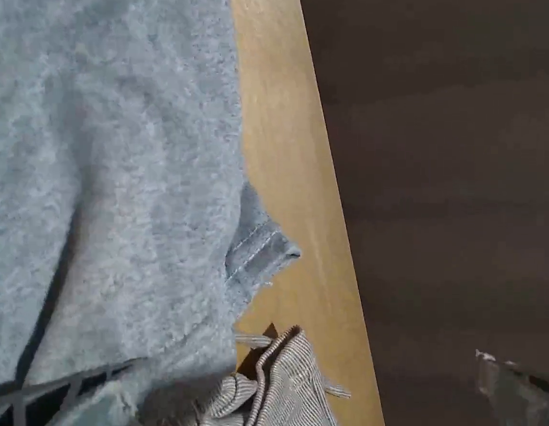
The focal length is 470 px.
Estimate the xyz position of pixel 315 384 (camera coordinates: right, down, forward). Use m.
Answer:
(0.019, 0.086, 0.228)

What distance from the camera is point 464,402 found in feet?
3.033

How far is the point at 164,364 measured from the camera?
132mm

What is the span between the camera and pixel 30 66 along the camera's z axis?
114 mm

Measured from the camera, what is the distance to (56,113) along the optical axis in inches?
4.64

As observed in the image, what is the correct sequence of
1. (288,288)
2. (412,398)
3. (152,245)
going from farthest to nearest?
(412,398) → (288,288) → (152,245)

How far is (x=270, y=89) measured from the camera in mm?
241

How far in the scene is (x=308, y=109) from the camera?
274mm

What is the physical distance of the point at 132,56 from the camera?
0.132 m

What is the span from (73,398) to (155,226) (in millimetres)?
49

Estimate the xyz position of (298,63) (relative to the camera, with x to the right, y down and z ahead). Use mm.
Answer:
(12, -85, 265)

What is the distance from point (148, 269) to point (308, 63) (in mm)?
193

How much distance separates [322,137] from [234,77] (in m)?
0.124

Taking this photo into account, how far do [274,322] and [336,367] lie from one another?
0.273ft

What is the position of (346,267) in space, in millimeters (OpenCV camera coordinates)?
(47, 36, 311)

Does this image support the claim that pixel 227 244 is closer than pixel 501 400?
No

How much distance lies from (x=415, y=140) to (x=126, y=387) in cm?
76.2

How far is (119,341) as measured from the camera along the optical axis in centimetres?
11.3

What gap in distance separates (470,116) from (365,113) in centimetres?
18.3

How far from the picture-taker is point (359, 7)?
0.760 metres

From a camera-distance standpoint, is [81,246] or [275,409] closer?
[81,246]

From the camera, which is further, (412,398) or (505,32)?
(412,398)

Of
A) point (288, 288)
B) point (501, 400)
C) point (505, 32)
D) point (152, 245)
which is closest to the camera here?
point (501, 400)
